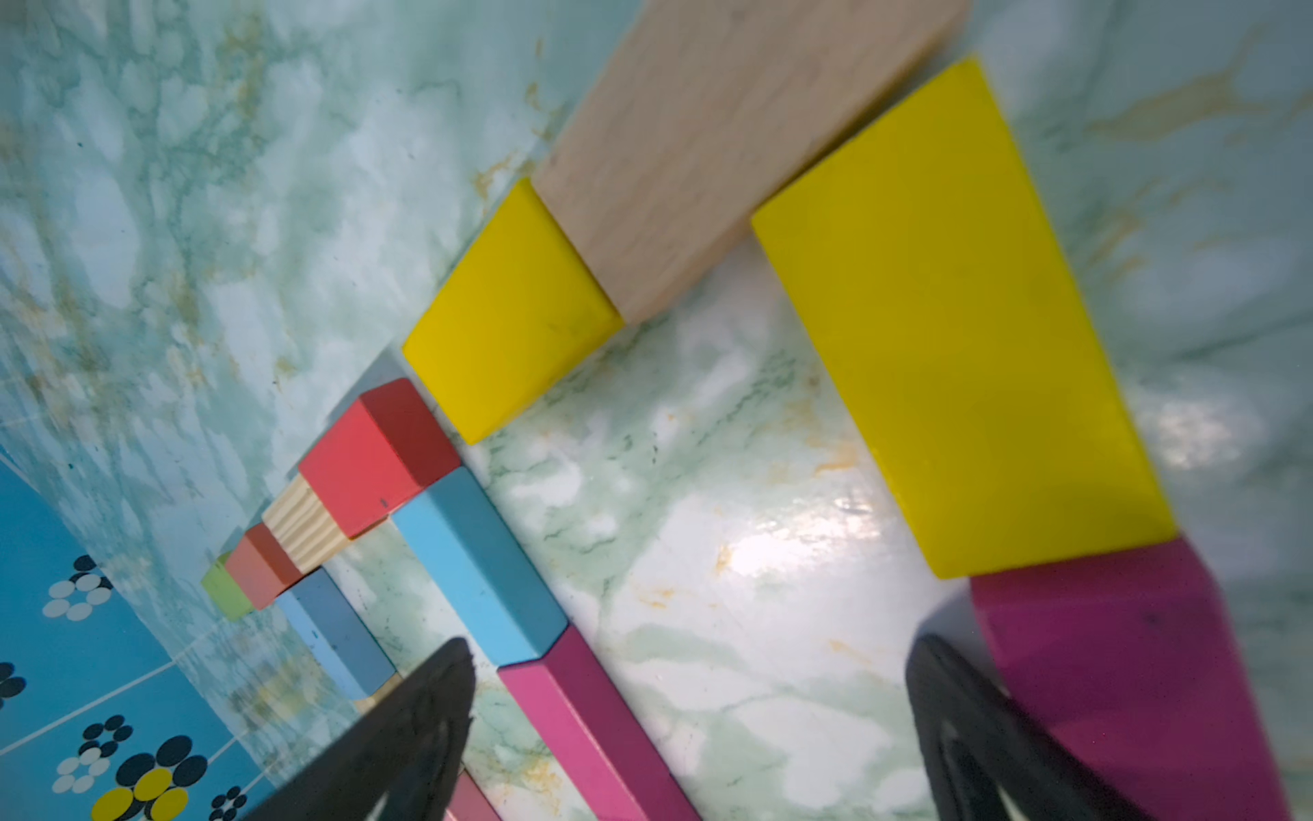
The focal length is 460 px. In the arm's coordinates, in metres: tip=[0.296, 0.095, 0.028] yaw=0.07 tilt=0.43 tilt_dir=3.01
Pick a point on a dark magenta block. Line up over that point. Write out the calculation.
Dark magenta block: pixel (1136, 676)
Spot straight below the gripper: (720, 589)
Gap right in the picture ~ 0.065 m
Gap up in the picture ~ 0.028 m, after correcting for the viewing angle (in raw pixels, the point is below the landing spot)
Picture right, in the arm's axes = (cos(yaw), sin(yaw)) = (cos(0.07), sin(0.07)) = (0.998, 0.070)
Picture up, in the arm's axes = (-sin(yaw), cos(yaw)) = (-0.070, 0.998)
Move = gap right * picture right + gap up * picture up = 0.065 * (0.998, 0.070) + 0.028 * (-0.070, 0.998) = (0.063, 0.032) m
Target = tip + move = (0.296, 0.095) + (0.063, 0.032) = (0.359, 0.127) m
Length of the move = sqrt(0.063**2 + 0.032**2) = 0.071 m
Lined up already (within 0.02 m)? 0.071 >= 0.02, so no
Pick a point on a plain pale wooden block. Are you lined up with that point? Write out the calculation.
Plain pale wooden block: pixel (710, 141)
Spot straight below the gripper: (720, 589)
Gap right in the picture ~ 0.001 m
Gap up in the picture ~ 0.090 m
Picture right, in the arm's axes = (cos(yaw), sin(yaw)) = (cos(0.07), sin(0.07)) = (0.998, 0.070)
Picture up, in the arm's axes = (-sin(yaw), cos(yaw)) = (-0.070, 0.998)
Move = gap right * picture right + gap up * picture up = 0.001 * (0.998, 0.070) + 0.090 * (-0.070, 0.998) = (-0.005, 0.090) m
Target = tip + move = (0.296, 0.095) + (-0.005, 0.090) = (0.291, 0.185) m
Length of the move = sqrt((-0.005)**2 + 0.090**2) = 0.090 m
Lined up (within 0.02 m)? 0.090 >= 0.02, so no
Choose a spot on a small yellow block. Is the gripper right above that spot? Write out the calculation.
Small yellow block: pixel (511, 313)
Spot straight below the gripper: (720, 589)
Gap right in the picture ~ -0.040 m
Gap up in the picture ~ 0.064 m
Picture right, in the arm's axes = (cos(yaw), sin(yaw)) = (cos(0.07), sin(0.07)) = (0.998, 0.070)
Picture up, in the arm's axes = (-sin(yaw), cos(yaw)) = (-0.070, 0.998)
Move = gap right * picture right + gap up * picture up = -0.040 * (0.998, 0.070) + 0.064 * (-0.070, 0.998) = (-0.044, 0.061) m
Target = tip + move = (0.296, 0.095) + (-0.044, 0.061) = (0.252, 0.156) m
Length of the move = sqrt((-0.044)**2 + 0.061**2) = 0.075 m
Lined up (within 0.02 m)? 0.075 >= 0.02, so no
